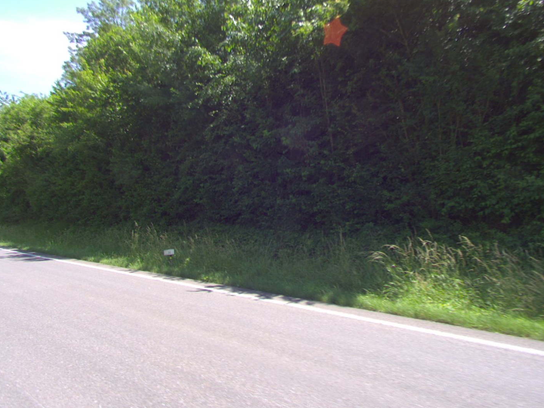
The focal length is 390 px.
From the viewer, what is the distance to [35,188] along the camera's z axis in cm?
2749

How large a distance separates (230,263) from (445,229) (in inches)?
224

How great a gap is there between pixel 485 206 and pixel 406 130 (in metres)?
2.65

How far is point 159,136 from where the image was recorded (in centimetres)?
1687

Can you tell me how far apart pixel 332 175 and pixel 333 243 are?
2.29 meters

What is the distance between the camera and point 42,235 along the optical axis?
24.9 metres

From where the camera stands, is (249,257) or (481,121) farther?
(249,257)

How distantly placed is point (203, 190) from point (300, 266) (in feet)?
22.8

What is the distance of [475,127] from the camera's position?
994 cm

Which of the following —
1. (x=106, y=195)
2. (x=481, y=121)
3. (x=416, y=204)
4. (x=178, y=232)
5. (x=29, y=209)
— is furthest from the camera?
(x=29, y=209)

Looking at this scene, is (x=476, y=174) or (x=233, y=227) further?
(x=233, y=227)

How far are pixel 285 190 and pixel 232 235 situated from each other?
103 inches

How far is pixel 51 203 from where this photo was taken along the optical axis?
25369 mm

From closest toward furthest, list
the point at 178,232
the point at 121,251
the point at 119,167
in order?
the point at 121,251
the point at 178,232
the point at 119,167

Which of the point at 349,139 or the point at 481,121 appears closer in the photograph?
the point at 481,121

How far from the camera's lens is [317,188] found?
37.3 feet

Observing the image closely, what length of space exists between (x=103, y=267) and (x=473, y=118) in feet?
35.4

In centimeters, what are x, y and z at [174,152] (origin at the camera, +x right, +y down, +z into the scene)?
(-450, -230, 1781)

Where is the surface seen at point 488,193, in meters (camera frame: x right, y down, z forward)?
(4.97, -0.24, 8.94)

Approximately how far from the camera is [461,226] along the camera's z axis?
9867mm

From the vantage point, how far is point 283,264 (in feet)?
36.3

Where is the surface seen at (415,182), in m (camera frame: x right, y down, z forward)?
(3.83, -0.55, 10.41)

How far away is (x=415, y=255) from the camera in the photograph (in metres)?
9.09
